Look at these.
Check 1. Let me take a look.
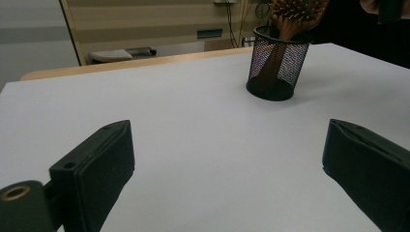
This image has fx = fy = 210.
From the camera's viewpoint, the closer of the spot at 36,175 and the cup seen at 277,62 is the spot at 36,175.
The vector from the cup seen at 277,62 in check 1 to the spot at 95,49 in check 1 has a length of 1.322 m.
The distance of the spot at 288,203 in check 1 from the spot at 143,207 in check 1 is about 0.132 m.
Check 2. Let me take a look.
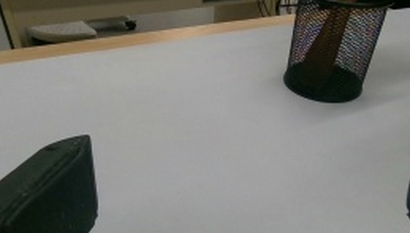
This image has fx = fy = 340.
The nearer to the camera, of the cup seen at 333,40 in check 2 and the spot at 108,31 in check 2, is the cup seen at 333,40 in check 2.
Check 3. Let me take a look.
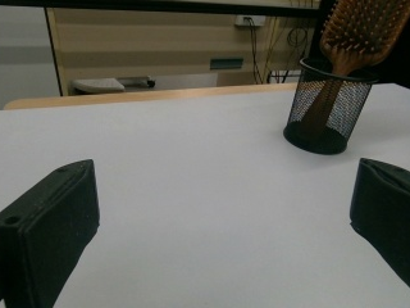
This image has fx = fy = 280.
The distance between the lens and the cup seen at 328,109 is 0.327 m.
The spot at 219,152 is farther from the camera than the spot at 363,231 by 0.247 m.
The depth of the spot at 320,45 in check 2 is 0.317 m.
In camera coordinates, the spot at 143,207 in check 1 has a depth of 0.183 m.
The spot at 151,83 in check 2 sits 0.365 m from the camera.
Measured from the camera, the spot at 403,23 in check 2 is 0.559 m away.
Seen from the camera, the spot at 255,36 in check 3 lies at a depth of 1.591 m.
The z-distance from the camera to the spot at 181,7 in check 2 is 1.568 m.
